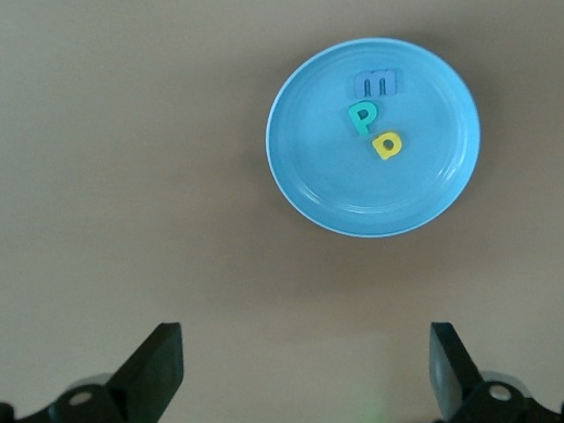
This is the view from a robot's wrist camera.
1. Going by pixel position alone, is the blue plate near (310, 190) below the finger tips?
No.
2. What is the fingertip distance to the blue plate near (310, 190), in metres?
Approx. 0.260 metres.
